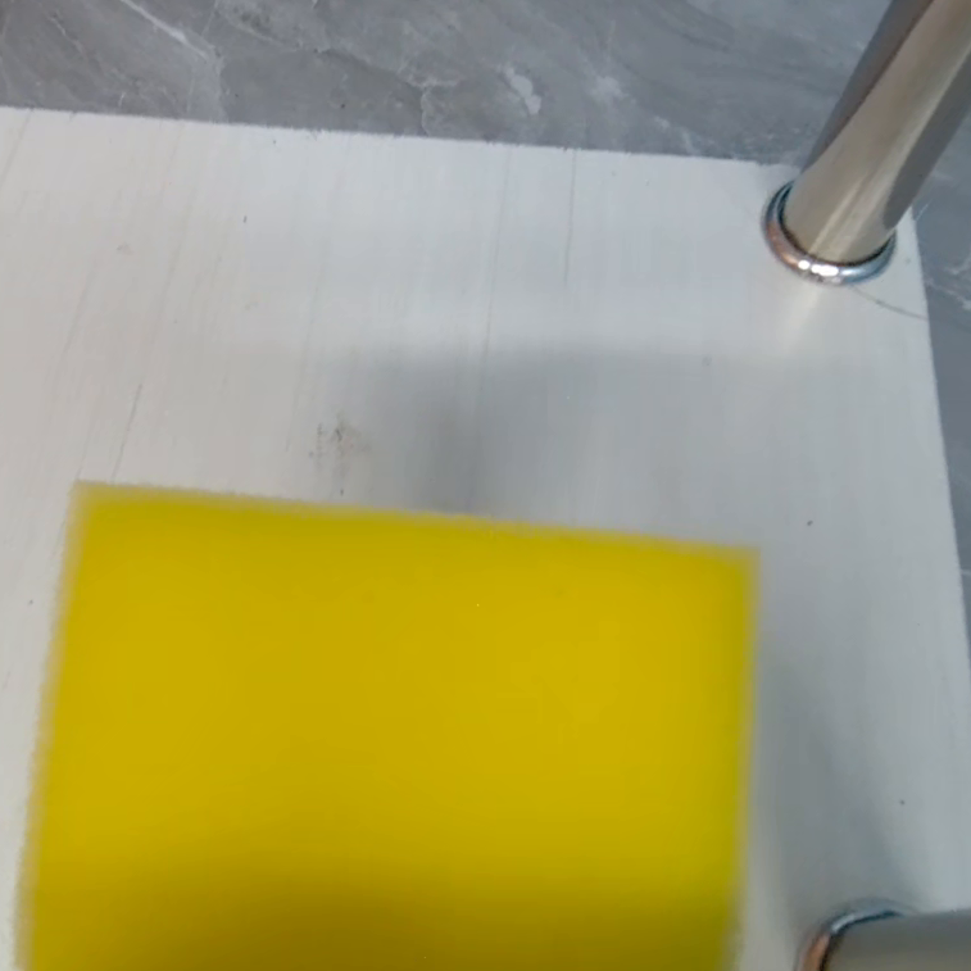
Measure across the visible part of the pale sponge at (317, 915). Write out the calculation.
Actual span ≈ 6.8 cm
Edges: (24, 901), (731, 937)
Apparent span = √((731 - 24)² + (937 - 901)²) = 708 px
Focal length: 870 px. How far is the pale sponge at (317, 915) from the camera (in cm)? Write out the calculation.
Distance from the camera = focal length × actual span / apparent span = 870 × 6.8 / 708 = 8.4 cm
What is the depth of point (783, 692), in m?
0.167
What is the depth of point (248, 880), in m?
0.083
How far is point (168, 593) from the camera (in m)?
0.089
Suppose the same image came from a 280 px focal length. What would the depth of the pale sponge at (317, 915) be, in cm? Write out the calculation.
Distance from the camera = focal length × actual span / apparent span = 280 × 6.8 / 708 = 2.7 cm
